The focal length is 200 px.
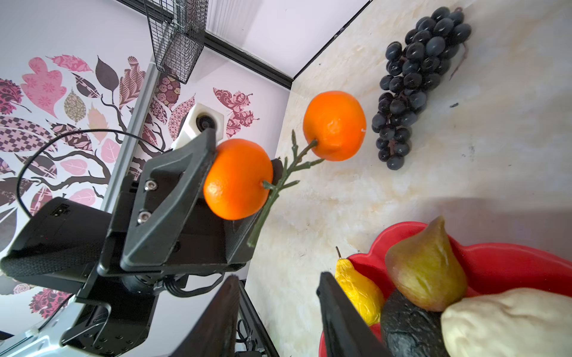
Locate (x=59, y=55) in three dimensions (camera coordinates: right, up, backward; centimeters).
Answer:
(-58.3, 28.9, -53.0)

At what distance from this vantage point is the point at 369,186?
30.5 centimetres

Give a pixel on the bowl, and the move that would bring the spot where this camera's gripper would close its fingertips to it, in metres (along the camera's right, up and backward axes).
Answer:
(510, 256), offset (0.148, -0.001, -0.033)

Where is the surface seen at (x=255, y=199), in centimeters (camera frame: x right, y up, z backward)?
(-1.2, -1.4, -10.5)

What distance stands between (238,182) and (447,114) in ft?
0.853

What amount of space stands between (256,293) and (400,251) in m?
0.498

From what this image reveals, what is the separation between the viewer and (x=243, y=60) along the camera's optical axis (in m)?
0.733

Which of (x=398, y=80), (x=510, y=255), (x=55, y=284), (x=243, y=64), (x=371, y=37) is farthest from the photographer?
(x=243, y=64)

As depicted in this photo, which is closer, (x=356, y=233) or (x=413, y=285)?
(x=413, y=285)

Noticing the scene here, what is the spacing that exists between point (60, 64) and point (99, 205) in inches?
14.30

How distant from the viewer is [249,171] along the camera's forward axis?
100 mm

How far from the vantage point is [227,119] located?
724 millimetres

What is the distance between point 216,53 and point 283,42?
248 mm

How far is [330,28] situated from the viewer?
0.558 m

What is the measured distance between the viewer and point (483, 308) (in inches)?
4.79

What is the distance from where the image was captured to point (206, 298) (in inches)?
26.84

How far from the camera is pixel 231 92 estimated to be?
736 millimetres

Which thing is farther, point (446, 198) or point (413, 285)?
point (446, 198)
